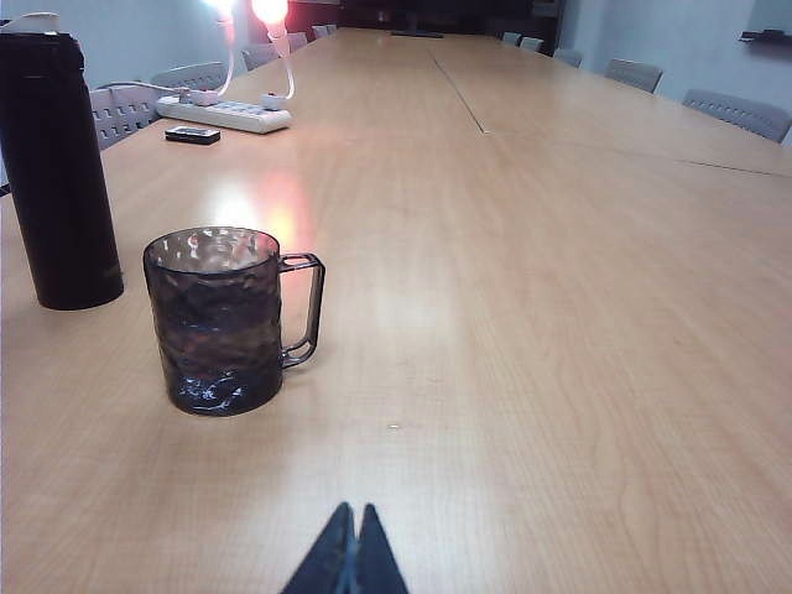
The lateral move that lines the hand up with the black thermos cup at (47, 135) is 0.242 meters left.
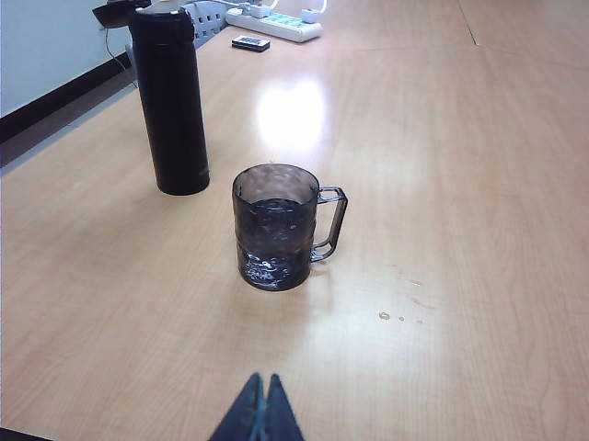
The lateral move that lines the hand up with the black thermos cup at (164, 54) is 0.125 meters left.
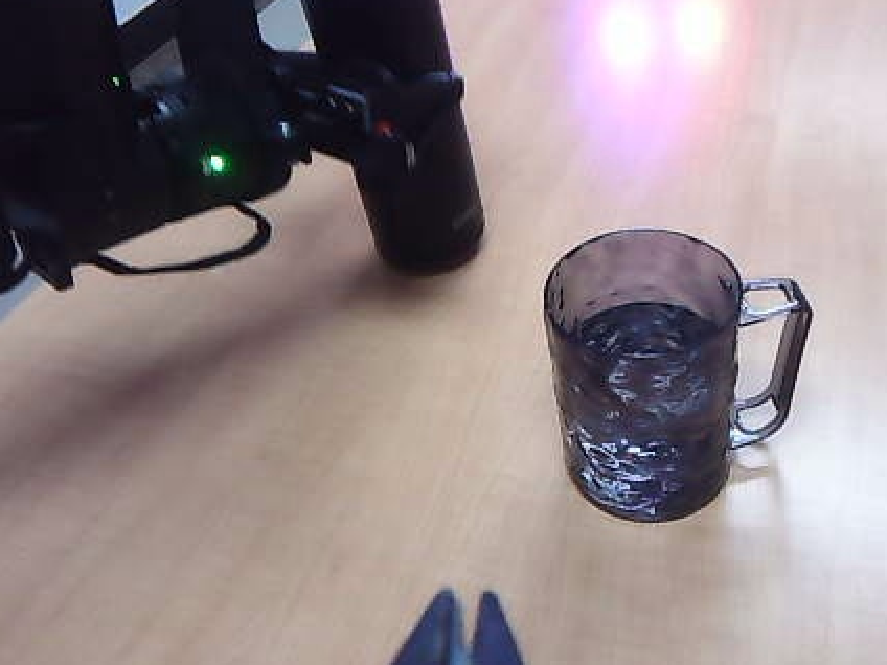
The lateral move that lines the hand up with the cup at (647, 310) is 0.055 meters right.
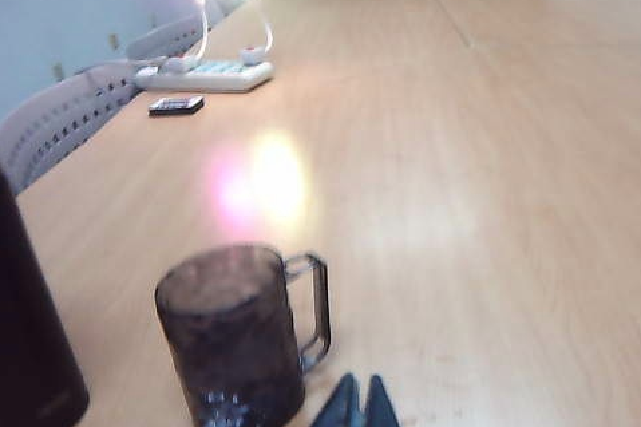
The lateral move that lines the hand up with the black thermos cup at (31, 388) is 0.228 meters left.
